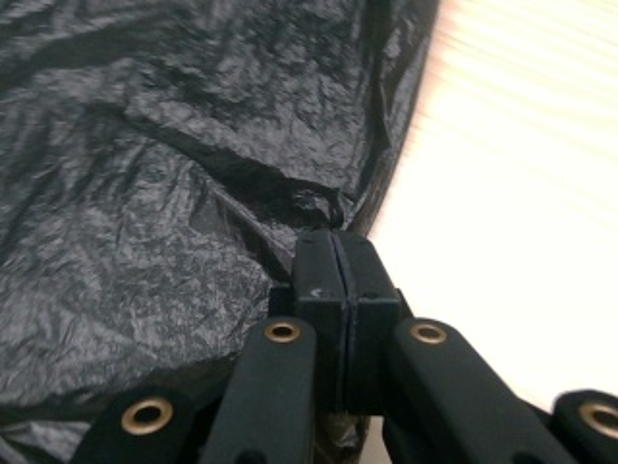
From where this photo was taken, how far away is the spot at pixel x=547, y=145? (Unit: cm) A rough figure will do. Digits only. 15
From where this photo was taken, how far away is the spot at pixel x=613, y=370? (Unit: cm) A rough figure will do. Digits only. 12
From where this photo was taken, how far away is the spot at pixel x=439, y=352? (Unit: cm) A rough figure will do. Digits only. 7
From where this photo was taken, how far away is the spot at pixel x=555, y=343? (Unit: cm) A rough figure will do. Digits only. 12
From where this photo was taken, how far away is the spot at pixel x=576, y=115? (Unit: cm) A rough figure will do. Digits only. 15
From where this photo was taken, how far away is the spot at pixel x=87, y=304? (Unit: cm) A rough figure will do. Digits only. 10
